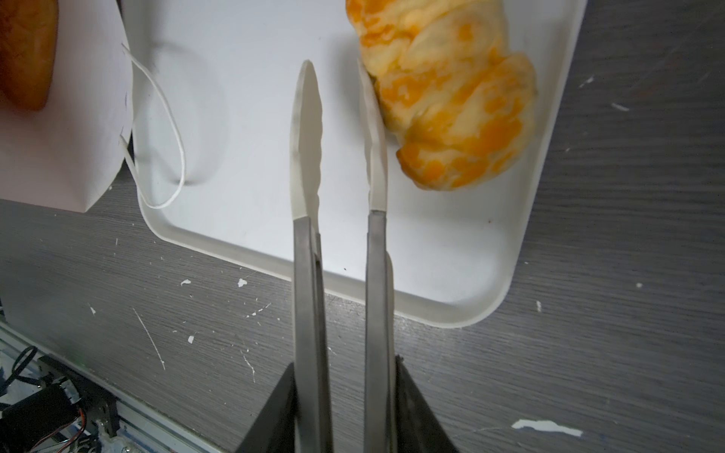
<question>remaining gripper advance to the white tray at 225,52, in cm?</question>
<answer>Around 16.1 centimeters.</answer>
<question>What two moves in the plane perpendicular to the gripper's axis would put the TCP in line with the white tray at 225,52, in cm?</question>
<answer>Left: 8.6 centimeters and up: 11.2 centimeters.</answer>
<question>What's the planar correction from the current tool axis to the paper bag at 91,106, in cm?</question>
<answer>Left: 25.4 centimeters and up: 7.7 centimeters.</answer>
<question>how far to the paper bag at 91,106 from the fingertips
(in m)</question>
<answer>Around 0.347 meters.</answer>
